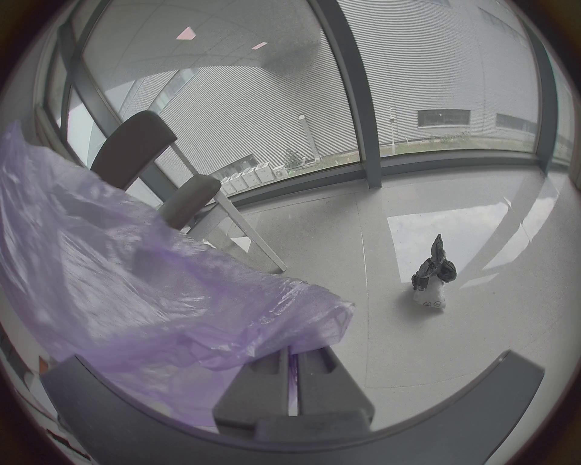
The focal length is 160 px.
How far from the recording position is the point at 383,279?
0.465 metres

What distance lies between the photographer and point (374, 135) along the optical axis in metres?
0.523

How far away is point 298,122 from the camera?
68.2cm

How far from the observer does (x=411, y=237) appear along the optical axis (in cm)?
49.7

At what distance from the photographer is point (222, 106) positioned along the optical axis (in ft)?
2.114

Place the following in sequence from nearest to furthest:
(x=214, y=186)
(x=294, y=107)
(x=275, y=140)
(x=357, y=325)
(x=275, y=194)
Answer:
(x=214, y=186), (x=357, y=325), (x=294, y=107), (x=275, y=140), (x=275, y=194)

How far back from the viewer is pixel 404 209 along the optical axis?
57.4 centimetres

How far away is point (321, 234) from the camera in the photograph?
68.5 centimetres

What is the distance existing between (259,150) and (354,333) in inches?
38.02

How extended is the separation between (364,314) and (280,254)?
420 millimetres

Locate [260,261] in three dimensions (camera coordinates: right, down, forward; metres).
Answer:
(-0.137, 0.131, 0.732)

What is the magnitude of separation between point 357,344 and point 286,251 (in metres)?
0.461

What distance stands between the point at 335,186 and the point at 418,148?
0.505 metres

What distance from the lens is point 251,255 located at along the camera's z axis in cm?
78.0

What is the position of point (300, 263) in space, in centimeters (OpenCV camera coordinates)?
(4.3, 12.5, 64.1)

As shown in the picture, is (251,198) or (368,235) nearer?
(368,235)

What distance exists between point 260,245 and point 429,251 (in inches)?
23.30

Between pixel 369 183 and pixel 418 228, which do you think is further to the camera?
pixel 369 183

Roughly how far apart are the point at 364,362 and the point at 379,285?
0.799 ft

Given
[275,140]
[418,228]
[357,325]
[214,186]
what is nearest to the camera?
[214,186]

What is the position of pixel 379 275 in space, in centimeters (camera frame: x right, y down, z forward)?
(30.5, 14.1, 48.0)

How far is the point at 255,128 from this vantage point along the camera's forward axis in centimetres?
73.2

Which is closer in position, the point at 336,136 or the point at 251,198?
the point at 336,136
